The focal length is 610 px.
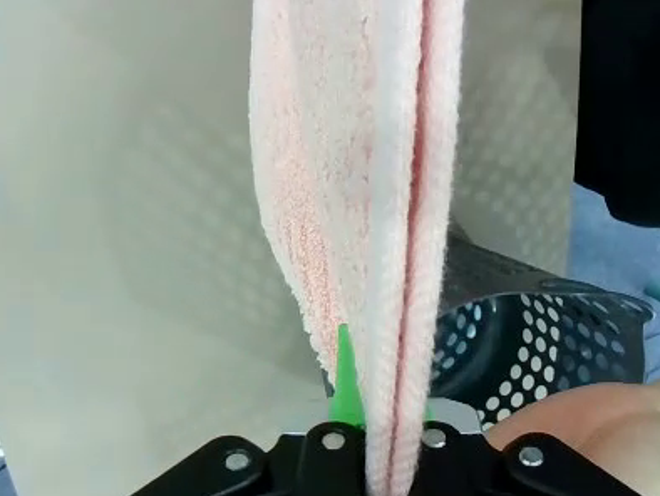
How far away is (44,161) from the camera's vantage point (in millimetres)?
468

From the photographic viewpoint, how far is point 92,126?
1.538ft

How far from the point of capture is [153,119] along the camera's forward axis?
1.569 feet

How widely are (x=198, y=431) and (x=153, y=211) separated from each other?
22.3cm

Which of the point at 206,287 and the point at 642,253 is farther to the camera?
the point at 642,253

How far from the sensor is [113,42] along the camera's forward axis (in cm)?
45.2

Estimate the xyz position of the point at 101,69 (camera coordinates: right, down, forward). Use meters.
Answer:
(-0.188, -0.143, 0.457)

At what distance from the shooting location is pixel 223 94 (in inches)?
19.06

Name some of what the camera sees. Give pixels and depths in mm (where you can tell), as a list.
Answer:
- towel (355, 98)
- basket (540, 332): 548 mm

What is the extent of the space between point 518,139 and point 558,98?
61mm

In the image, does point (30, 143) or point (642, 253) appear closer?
point (30, 143)

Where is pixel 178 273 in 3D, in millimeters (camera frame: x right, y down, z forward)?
(-133, 24, 521)

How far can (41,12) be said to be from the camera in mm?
431

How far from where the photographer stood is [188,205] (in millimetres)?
505

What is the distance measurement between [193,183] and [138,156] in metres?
0.052

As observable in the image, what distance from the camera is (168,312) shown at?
20.88 inches

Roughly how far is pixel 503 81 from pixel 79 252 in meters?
0.412

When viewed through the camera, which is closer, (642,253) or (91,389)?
(91,389)
